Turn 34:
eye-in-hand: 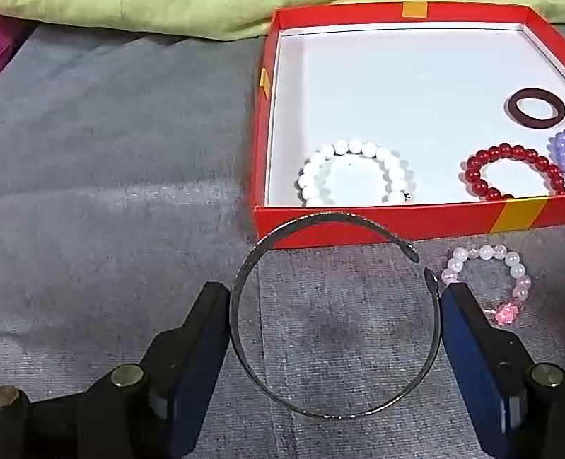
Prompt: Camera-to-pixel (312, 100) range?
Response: roughly 12.1 in

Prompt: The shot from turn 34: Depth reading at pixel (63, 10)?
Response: roughly 14.0 in

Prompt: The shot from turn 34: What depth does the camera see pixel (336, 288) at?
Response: roughly 8.1 in

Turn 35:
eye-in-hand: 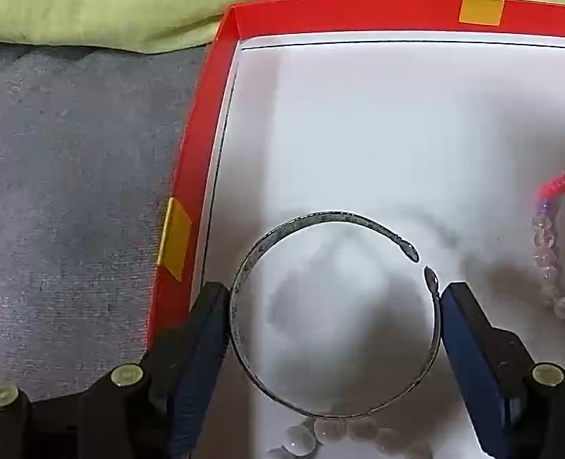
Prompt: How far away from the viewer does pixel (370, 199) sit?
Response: roughly 6.4 in

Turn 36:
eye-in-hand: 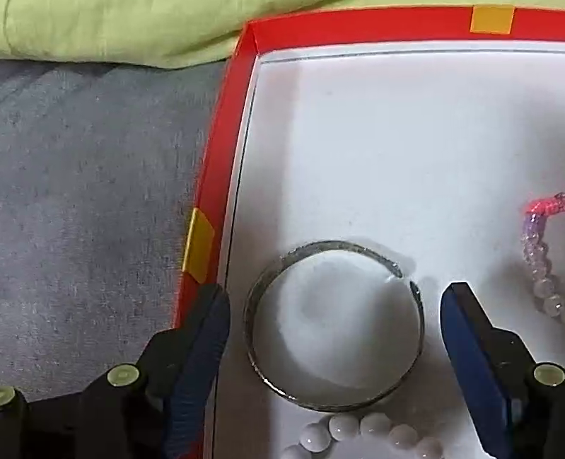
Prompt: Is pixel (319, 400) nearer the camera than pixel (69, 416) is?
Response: no

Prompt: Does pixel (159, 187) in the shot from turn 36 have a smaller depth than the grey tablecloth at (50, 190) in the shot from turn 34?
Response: yes

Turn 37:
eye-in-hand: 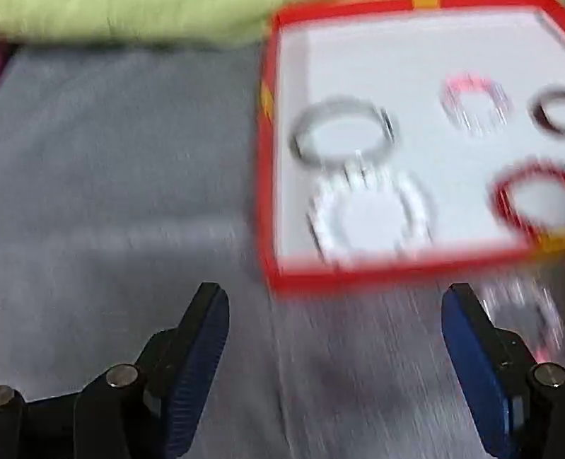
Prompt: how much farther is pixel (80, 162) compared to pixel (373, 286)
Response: roughly 4.1 in

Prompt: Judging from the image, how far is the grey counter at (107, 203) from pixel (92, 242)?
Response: roughly 1.2 in

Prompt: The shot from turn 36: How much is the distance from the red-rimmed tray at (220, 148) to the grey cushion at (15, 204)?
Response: roughly 5.0 in

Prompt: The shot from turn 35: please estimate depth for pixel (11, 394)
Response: roughly 2.9 in

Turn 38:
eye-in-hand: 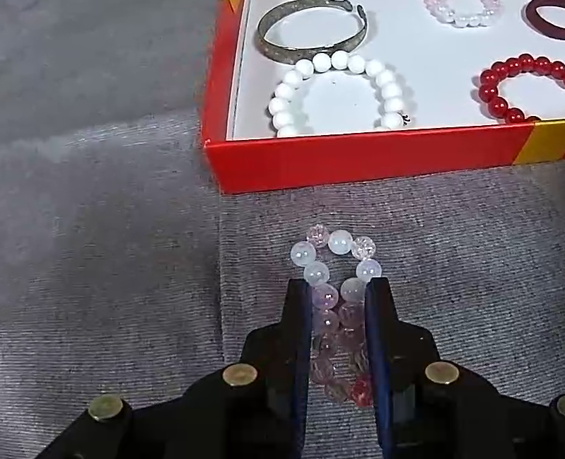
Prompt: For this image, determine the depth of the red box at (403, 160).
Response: roughly 6.2 in

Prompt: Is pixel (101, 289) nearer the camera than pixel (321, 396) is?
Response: no

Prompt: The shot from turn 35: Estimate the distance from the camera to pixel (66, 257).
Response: roughly 6.6 in

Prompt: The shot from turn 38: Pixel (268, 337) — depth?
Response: roughly 3.9 in

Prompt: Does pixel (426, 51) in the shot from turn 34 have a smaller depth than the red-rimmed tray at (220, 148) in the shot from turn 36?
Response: no

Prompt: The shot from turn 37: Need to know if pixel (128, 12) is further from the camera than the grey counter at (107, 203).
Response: yes

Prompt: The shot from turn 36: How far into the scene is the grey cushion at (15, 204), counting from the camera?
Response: roughly 8.0 in

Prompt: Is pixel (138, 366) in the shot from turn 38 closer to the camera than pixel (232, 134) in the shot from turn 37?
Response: yes

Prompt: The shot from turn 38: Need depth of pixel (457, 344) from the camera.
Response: roughly 5.2 in

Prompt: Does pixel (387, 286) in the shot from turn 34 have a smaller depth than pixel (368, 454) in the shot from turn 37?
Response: no

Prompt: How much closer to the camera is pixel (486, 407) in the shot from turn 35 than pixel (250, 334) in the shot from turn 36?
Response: 2.9 in

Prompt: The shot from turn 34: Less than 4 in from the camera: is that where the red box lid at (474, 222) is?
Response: no

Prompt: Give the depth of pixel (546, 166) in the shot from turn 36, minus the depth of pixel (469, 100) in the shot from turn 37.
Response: -4.1 in

